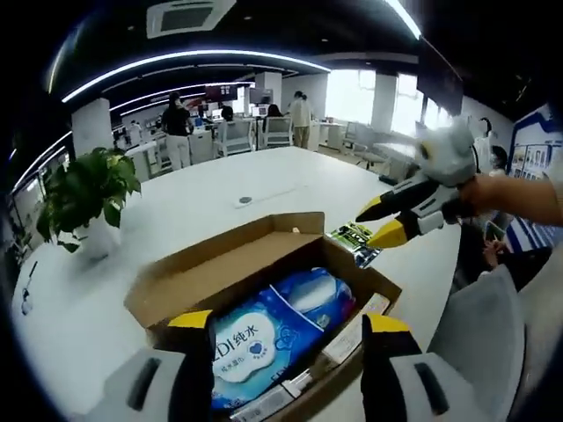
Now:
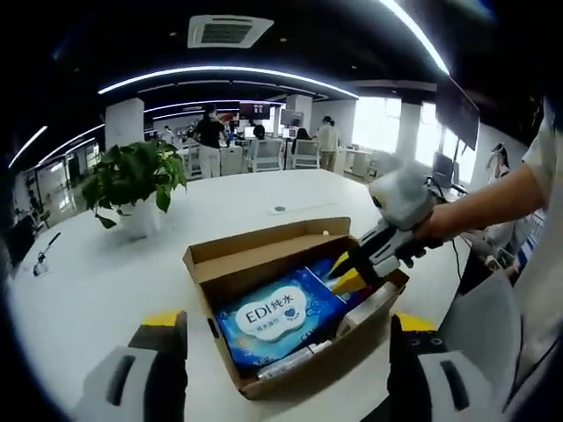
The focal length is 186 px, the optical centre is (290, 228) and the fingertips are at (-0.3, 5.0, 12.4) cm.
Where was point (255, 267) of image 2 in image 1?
[209, 297]
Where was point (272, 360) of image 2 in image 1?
[243, 401]
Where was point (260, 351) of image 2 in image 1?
[230, 392]
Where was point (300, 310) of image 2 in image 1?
[268, 344]
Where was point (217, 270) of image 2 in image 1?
[168, 302]
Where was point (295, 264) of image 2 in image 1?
[257, 284]
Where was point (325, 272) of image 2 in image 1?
[295, 289]
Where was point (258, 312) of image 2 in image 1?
[220, 349]
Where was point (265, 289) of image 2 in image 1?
[224, 319]
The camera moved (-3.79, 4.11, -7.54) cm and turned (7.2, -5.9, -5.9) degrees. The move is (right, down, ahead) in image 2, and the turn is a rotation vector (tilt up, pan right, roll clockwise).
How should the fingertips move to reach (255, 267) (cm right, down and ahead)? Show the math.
Match in image 1: (209, 297)
Lens distortion: too large to triangulate
Depth ≈ 26.4 cm
Right of the camera ≈ -5.1 cm
Down from the camera ≈ 5.7 cm
Offset = (right, down, depth) − fingertips = (-5.1, 5.7, 26.4) − (-0.3, 5.0, 12.4) = (-4.8, 0.7, 14.0) cm
Is that point where the fingertips would close? no
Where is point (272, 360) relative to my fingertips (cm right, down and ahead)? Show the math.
Match in image 1: (243, 401)
Lens distortion: too large to triangulate
Depth ≈ 19.3 cm
Right of the camera ≈ -2.3 cm
Down from the camera ≈ 16.7 cm
Offset = (right, down, depth) − fingertips = (-2.3, 16.7, 19.3) − (-0.3, 5.0, 12.4) = (-2.0, 11.7, 6.9) cm
Is that point where the fingertips would close? no
